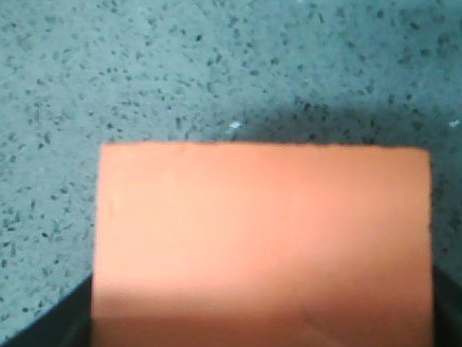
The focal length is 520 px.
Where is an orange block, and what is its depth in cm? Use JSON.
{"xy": [264, 270], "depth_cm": 8.0}
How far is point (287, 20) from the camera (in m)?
0.170
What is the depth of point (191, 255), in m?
0.083
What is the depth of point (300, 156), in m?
0.086
